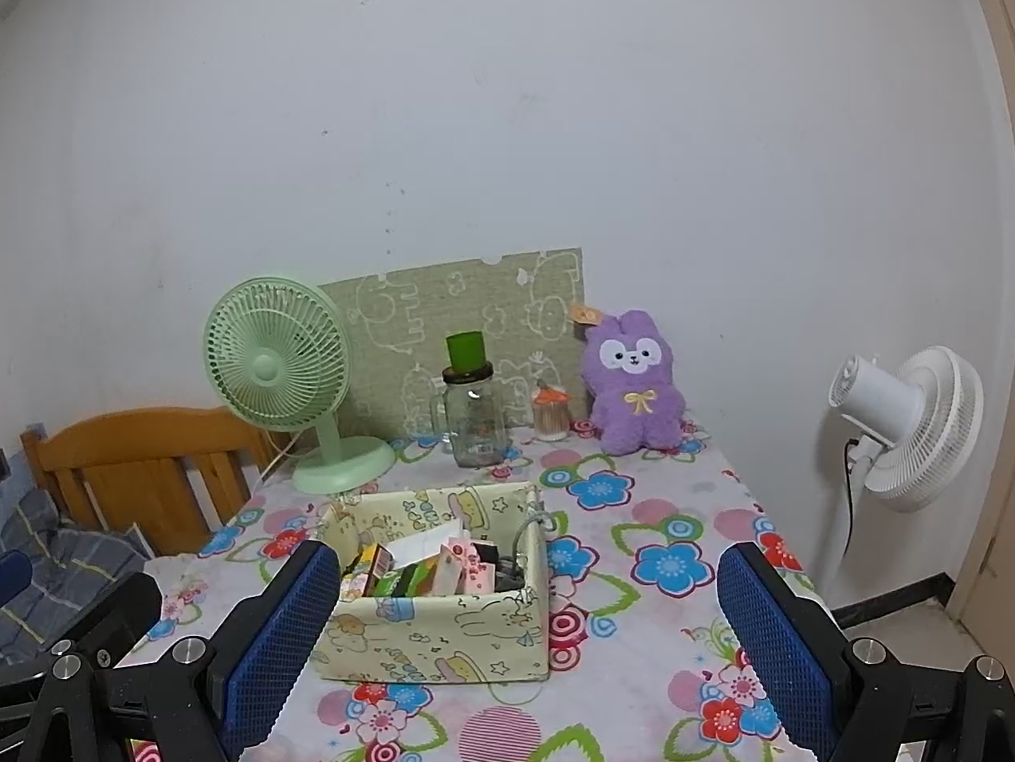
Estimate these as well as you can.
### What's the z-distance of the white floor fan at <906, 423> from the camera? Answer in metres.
0.611 metres

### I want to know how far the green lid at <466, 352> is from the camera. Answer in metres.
0.656 metres

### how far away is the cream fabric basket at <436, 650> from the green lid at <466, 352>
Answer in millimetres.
420 millimetres

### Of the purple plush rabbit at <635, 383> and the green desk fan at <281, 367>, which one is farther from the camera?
the purple plush rabbit

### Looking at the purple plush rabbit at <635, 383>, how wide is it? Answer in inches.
4.8 inches

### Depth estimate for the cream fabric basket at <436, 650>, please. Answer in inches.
12.6 inches

